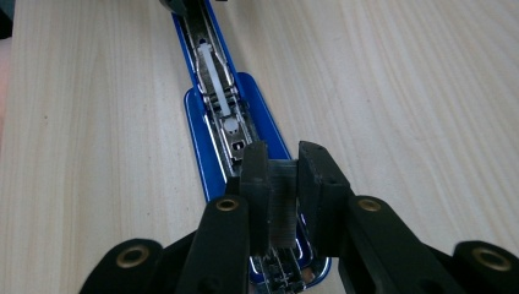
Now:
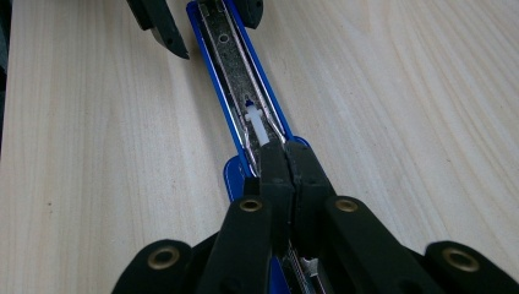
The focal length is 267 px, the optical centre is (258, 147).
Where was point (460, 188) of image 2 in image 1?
[374, 121]
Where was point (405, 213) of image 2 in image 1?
[326, 138]
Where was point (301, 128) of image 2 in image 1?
[252, 69]
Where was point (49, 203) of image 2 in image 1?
[46, 117]
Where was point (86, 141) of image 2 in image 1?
[77, 71]
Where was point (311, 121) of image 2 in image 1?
[261, 65]
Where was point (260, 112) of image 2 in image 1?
[209, 46]
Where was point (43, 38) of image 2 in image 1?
out of view
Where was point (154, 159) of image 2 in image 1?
[131, 88]
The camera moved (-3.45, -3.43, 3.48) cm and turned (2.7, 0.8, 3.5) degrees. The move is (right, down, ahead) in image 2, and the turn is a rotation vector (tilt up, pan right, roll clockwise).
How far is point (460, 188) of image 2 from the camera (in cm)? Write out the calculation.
Match in image 1: (374, 121)
Lens distortion: small
Corrected for the turn = (374, 121) rotated by (-2.7, -0.8, -3.5) degrees = (368, 127)
Parallax in x = 368 - 460 = -92 px
Pixels from centre = 368 - 258 = 110 px
Depth = (focal length · move right - pixels from centre · move ahead) / parallax = (267 · (-3.45) - 110 · 3.48) / (-92) = (-921.15 - 382.8) / (-92) = -1303.95 / (-92) = 14.2 cm
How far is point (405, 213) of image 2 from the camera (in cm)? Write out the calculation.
Match in image 1: (326, 138)
Lens distortion: small
Corrected for the turn = (326, 138) rotated by (-2.7, -0.8, -3.5) degrees = (322, 147)
Parallax in x = 322 - 405 = -83 px
Pixels from centre = 322 - 258 = 64 px
Depth = (focal length · move right - pixels from centre · move ahead) / parallax = (267 · (-3.45) - 64 · 3.48) / (-83) = (-921.15 - 222.72) / (-83) = -1143.87 / (-83) = 13.8 cm
